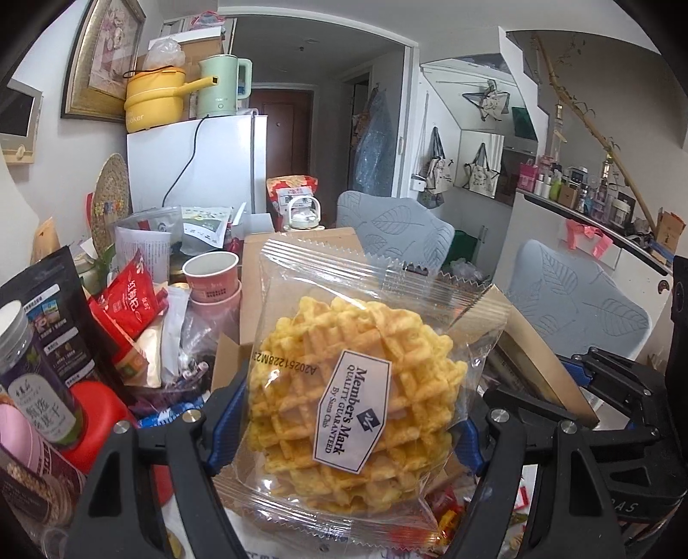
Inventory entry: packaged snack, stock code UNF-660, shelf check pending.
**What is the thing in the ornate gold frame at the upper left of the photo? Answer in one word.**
Picture

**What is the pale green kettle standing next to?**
The pale green kettle is next to a yellow pot with a handle.

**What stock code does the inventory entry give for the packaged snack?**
UNF-660

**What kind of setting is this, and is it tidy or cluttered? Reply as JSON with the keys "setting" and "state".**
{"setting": "home interior", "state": "cluttered"}

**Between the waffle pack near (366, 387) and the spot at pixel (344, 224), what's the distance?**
798mm.

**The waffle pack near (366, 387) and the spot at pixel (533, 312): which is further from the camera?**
The spot at pixel (533, 312).

